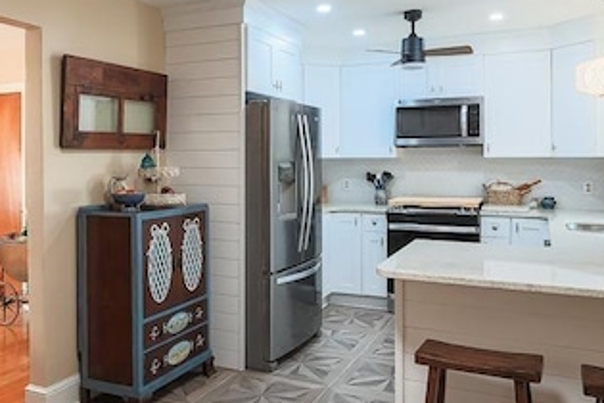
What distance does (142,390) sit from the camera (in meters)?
3.14

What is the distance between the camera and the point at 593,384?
2156mm

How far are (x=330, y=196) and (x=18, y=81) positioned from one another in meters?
3.37

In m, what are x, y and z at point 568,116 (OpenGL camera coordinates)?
(2.18, 0.72, -5.08)

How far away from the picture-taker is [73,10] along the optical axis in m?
3.22

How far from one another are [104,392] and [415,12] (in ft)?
10.6

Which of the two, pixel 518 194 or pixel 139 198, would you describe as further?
pixel 518 194

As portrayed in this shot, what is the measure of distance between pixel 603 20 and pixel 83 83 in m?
3.88

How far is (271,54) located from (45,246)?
6.87ft

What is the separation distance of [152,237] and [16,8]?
141 cm

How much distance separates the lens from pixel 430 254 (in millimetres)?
2928

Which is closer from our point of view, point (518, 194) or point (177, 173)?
point (177, 173)

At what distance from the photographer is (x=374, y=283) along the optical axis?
18.3 feet

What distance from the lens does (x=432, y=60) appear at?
545 centimetres

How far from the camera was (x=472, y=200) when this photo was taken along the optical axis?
5.56 m

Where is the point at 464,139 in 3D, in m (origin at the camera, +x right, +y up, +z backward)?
(1.43, 0.57, -5.39)

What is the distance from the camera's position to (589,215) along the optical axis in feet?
17.0

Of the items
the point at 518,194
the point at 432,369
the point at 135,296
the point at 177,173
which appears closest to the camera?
the point at 432,369

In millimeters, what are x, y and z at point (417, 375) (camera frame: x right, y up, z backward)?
(510, -786, -2777)

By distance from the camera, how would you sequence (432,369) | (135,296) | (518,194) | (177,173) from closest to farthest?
1. (432,369)
2. (135,296)
3. (177,173)
4. (518,194)

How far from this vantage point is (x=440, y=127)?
545cm

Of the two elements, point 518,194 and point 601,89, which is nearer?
point 601,89

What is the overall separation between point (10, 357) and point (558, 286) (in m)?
3.59
